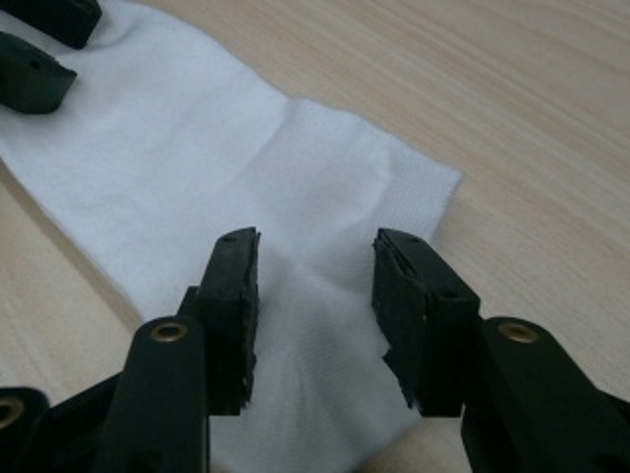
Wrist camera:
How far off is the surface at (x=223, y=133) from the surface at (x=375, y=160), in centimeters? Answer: Approx. 5 centimeters.
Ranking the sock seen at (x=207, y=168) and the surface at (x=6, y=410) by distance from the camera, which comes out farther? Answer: The sock seen at (x=207, y=168).
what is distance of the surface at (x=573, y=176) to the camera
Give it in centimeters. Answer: Approx. 14 centimeters.
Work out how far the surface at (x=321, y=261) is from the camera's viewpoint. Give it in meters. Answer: Approx. 0.10 meters.
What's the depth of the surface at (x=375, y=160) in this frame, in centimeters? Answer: Approx. 11 centimeters.
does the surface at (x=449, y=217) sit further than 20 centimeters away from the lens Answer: No.
